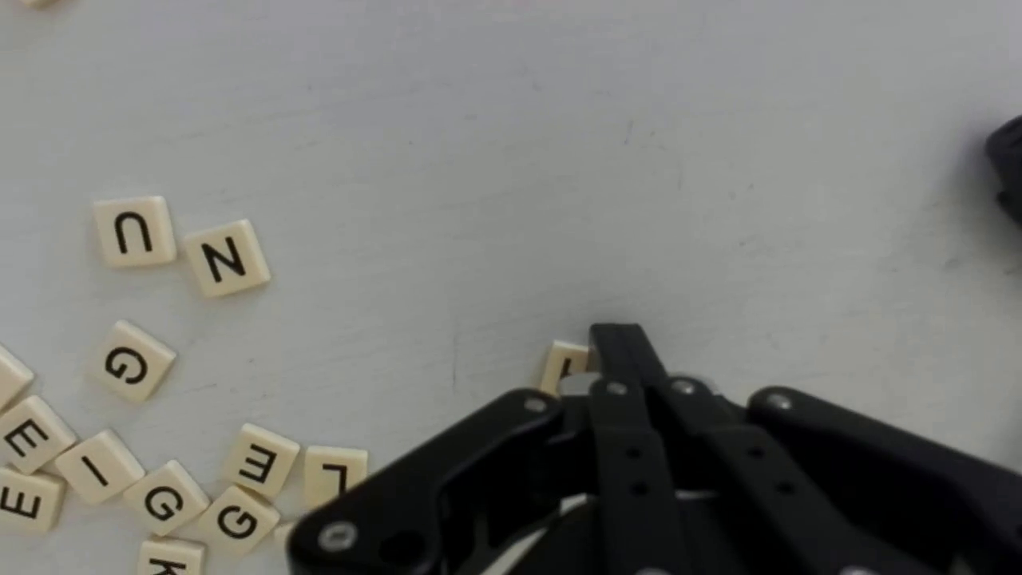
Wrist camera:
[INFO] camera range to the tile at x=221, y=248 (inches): 6.6
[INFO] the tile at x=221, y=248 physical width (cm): 2.0
